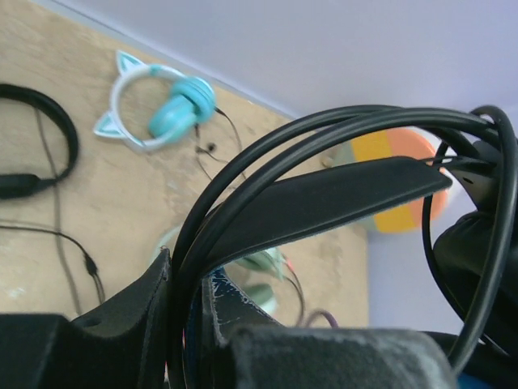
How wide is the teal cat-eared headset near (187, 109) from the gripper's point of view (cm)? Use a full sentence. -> The width across the teal cat-eared headset near (187, 109) works out to 15.6 cm.
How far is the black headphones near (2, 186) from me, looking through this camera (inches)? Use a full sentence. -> The black headphones near (2, 186) lies at roughly 17.0 in from the camera.
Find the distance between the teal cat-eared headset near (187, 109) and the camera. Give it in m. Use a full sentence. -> The camera is separated from the teal cat-eared headset near (187, 109) by 0.600 m.
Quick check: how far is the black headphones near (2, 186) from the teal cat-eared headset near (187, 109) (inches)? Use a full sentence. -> Going straight from the black headphones near (2, 186) to the teal cat-eared headset near (187, 109) covers 12.2 in.
